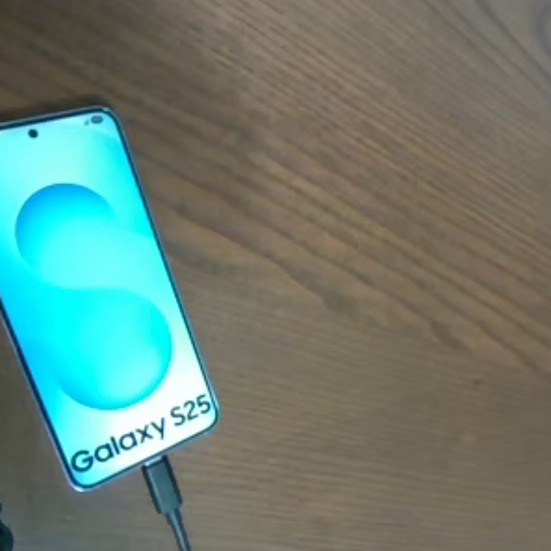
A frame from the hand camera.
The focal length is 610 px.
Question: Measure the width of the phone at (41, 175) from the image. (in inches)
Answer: approximately 2.6 inches

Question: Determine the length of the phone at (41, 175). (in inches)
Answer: approximately 5.7 inches

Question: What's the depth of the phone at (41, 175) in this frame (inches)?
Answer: approximately 9.2 inches

